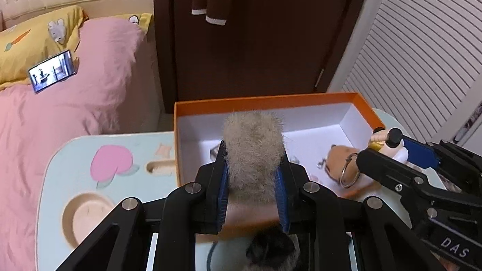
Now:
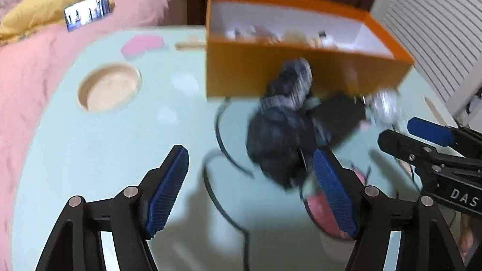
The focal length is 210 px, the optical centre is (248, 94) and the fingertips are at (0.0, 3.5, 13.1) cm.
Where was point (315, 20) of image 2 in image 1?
[298, 113]
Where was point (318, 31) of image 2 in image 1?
[301, 123]
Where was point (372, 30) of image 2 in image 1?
[359, 109]
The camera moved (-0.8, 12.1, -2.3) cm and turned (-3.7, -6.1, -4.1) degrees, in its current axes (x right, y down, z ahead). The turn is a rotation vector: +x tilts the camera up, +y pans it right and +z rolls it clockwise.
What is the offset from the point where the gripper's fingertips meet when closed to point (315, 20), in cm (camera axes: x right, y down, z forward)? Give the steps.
In image 1: (298, 113)
Lens distortion: too large to triangulate
Depth by eye ≈ 28.0 cm
Right of the camera ≈ 9.7 cm
Down from the camera ≈ -10.7 cm
From the fingertips = (right, down, depth) − fingertips = (9.7, -10.7, 28.0) − (0.0, 3.5, 13.1) = (9.7, -14.2, 14.9) cm
Is that point where the fingertips would close? no
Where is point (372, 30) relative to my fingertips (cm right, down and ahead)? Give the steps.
In image 1: (359, 109)
Lens distortion: too large to triangulate
Depth by eye ≈ 26.8 cm
Right of the camera ≈ 18.9 cm
Down from the camera ≈ -9.8 cm
From the fingertips = (right, down, depth) − fingertips = (18.9, -9.8, 26.8) − (0.0, 3.5, 13.1) = (18.9, -13.3, 13.7) cm
Is that point where the fingertips would close? no
